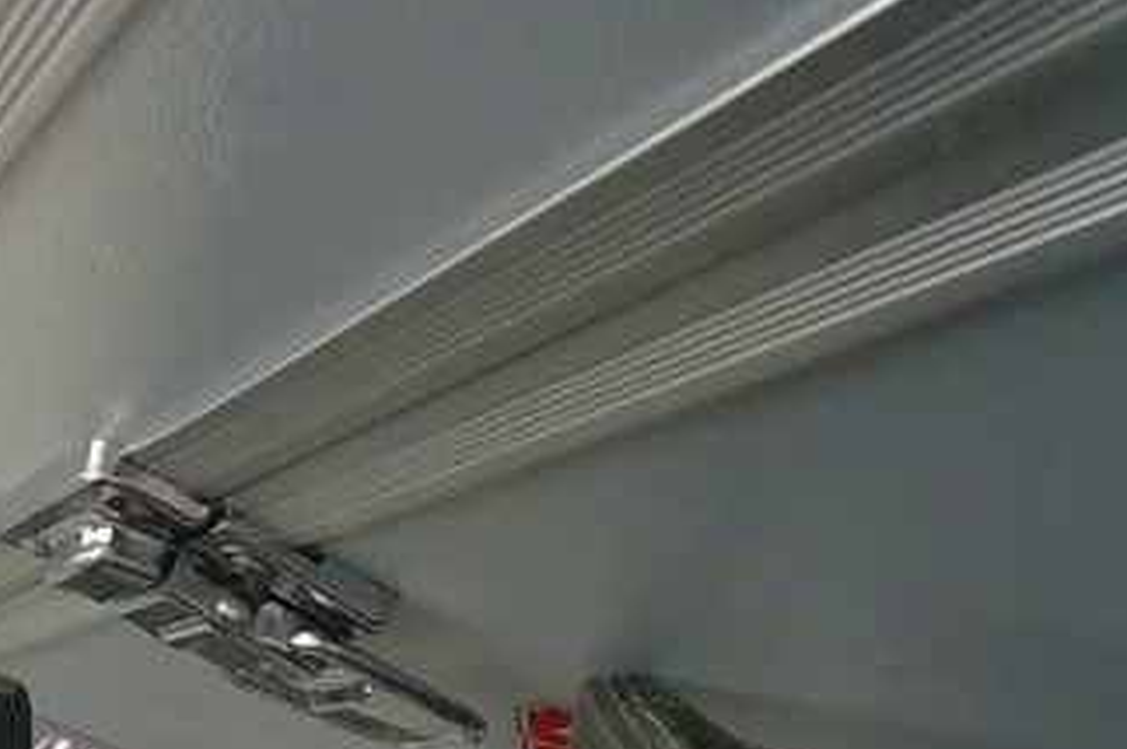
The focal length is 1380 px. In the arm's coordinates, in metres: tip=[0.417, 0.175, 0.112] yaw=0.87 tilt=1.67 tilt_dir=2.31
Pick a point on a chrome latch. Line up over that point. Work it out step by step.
Chrome latch: at (274, 614)
Going straight down, the gripper lands at: (298, 693)
Error right in the picture: about 0.005 m
Error up in the picture: about 0.003 m
Picture right, in the arm's axes = (cos(yaw), sin(yaw)) = (cos(0.87), sin(0.87)) = (0.645, 0.764)
Picture up, in the arm's axes = (-sin(yaw), cos(yaw)) = (-0.764, 0.645)
Move = error right * picture right + error up * picture up = 0.005 * (0.645, 0.764) + 0.003 * (-0.764, 0.645) = (0.001, 0.006) m
New position = tip + move = (0.417, 0.175) + (0.001, 0.006) = (0.418, 0.181) m
Length of the move = sqrt(0.001^2 + 0.006^2) = 0.006 m
Lined up already (within 0.02 m)? 0.006 < 0.02, so yes
